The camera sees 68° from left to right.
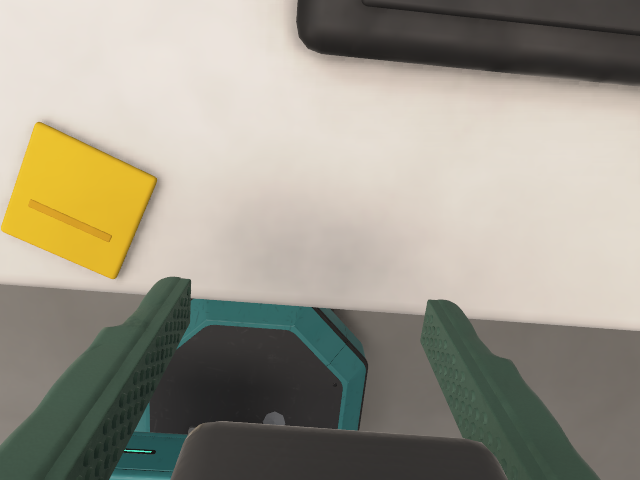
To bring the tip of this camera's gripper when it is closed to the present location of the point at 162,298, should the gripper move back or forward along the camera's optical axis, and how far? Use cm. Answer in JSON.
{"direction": "back", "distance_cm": 2.3}

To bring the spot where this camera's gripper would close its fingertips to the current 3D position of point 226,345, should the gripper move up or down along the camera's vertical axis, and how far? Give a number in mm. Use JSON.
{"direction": "down", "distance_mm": 168}

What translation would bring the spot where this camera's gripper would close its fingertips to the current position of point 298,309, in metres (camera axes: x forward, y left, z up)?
(0.714, 0.036, -0.103)

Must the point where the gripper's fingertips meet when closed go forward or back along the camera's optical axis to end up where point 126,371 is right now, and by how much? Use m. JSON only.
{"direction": "back", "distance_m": 0.059}

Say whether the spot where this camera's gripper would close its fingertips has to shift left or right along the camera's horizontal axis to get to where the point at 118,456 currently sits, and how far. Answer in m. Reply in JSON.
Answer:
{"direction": "left", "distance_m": 0.039}

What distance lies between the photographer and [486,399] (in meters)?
0.112

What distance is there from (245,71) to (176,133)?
0.040m

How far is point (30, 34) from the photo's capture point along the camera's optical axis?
0.195 meters

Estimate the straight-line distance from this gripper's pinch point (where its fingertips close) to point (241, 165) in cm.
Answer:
8.1

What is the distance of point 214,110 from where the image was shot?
206 millimetres

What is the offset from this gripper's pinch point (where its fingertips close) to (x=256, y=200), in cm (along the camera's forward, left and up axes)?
(5.2, 2.5, 4.3)

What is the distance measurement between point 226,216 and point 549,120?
0.496ft

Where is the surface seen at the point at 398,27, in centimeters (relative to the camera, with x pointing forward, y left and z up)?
(17.8, -2.9, 7.9)

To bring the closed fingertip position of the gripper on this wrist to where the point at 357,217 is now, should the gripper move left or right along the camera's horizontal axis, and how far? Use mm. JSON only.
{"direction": "right", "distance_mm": 21}

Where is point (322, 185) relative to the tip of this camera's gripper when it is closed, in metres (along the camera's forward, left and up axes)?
(0.051, -0.005, 0.049)

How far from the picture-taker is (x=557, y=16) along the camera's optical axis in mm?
174

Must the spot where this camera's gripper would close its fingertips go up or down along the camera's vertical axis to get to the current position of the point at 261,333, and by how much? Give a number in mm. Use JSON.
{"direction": "down", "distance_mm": 145}

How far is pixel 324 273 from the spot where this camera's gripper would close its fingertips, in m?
0.065

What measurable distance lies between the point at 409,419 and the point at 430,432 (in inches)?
2.56

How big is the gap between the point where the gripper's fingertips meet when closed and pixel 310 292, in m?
0.067
